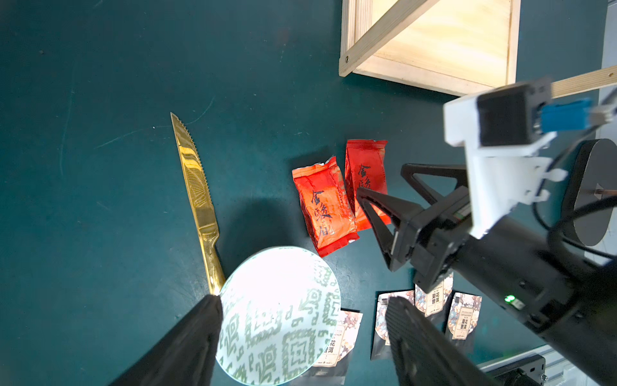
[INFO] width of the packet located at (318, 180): 5.1 centimeters
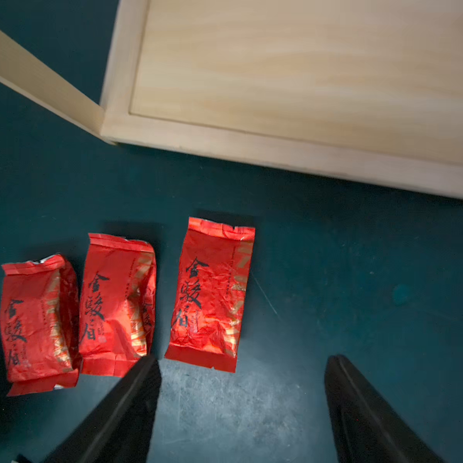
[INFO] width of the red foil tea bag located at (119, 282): 5.6 centimeters
